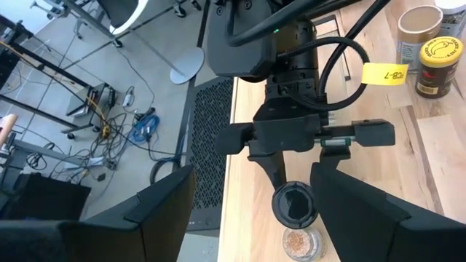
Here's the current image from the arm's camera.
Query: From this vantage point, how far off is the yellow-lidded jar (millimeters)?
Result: 345
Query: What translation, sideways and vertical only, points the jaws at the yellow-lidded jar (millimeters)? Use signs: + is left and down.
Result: [-293, -51]
